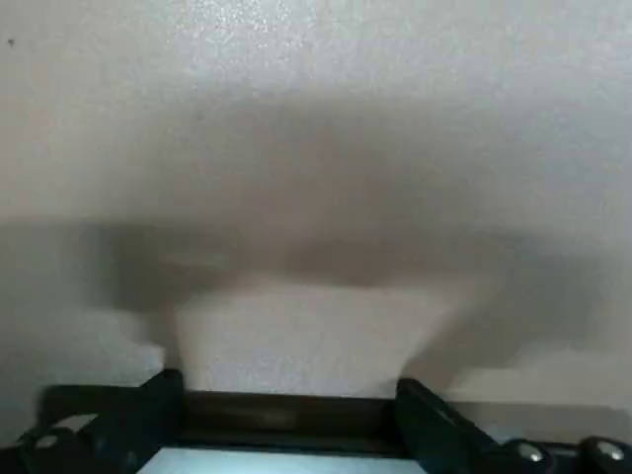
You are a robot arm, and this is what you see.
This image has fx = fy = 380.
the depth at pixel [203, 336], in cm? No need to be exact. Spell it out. thirteen centimetres
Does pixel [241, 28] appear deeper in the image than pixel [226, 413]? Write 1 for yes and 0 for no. 0
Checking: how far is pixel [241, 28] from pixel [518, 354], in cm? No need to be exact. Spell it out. thirteen centimetres
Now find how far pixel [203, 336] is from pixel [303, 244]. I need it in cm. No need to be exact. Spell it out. five centimetres
